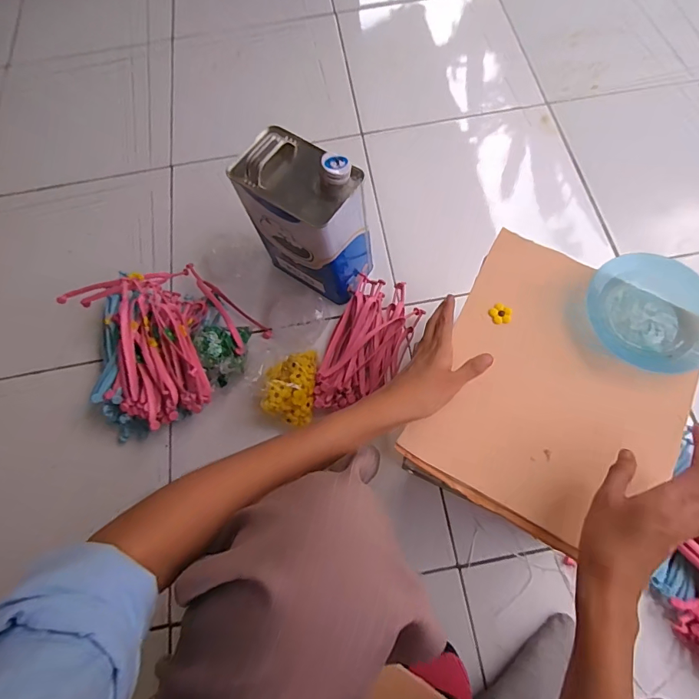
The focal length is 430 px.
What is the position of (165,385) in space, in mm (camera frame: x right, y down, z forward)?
(-260, 48, 637)

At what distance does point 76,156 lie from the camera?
0.896 meters

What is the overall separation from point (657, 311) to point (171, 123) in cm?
93.9

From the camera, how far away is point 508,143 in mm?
842

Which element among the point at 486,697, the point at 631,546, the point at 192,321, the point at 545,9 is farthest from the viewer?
the point at 545,9

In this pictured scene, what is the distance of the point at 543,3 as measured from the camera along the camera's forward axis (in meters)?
0.977

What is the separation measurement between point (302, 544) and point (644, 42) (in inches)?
46.24

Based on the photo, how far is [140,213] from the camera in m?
0.839

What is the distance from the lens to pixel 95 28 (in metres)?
0.996

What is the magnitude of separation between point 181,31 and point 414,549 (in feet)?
3.883

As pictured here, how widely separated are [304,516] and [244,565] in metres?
0.040

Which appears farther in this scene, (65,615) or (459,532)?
(459,532)

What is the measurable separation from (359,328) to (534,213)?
49.3 centimetres

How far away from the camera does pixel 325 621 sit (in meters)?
0.221

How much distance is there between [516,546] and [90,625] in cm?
52.9

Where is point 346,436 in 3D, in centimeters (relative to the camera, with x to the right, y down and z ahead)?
(-0.1, 6.8, 35.4)

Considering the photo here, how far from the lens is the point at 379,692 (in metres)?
0.478

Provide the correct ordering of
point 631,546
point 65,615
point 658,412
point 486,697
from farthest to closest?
point 486,697 → point 658,412 → point 631,546 → point 65,615

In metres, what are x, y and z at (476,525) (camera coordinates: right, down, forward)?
(0.181, 0.245, 0.615)

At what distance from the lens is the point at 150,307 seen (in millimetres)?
662

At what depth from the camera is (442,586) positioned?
598mm

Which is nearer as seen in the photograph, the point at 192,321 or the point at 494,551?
the point at 494,551

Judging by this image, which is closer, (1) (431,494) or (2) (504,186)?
(1) (431,494)
